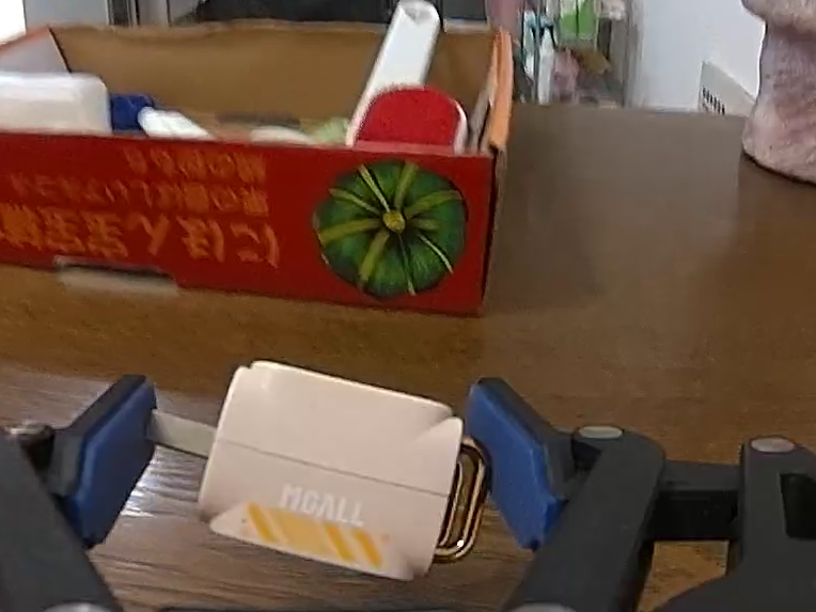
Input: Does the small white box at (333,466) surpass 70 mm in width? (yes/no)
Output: No.
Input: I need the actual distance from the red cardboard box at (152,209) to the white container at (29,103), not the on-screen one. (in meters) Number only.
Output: 0.135
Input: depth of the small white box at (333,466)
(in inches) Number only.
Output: 4.8
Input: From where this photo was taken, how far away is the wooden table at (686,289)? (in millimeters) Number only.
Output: 325
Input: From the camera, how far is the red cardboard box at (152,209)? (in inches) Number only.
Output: 12.8
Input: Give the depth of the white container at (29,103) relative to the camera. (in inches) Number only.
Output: 16.1
